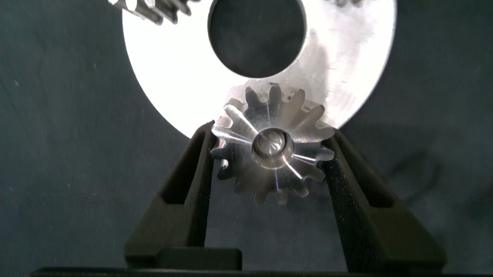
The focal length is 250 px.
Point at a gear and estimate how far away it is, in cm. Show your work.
Location: (269, 150)
Opposite edges: (270, 191), (274, 84)
Size in pixels = √((274 - 270)² + (191 - 84)²) = 107 px
Real size ≈ 4.3 cm
Distance from the camera = focal length · real size / size in pixels = 250 · 4.3 / 107 = 10.0 cm
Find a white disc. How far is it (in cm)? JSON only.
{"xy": [189, 84], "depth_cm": 13.8}
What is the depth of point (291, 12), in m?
0.13
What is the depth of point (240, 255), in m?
0.06
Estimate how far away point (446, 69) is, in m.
0.14
